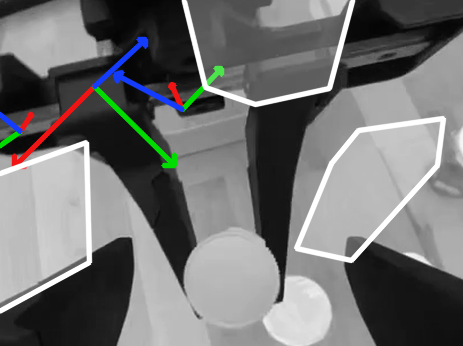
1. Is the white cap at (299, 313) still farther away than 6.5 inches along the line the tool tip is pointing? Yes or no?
No.
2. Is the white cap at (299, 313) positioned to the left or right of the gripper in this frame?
Right.
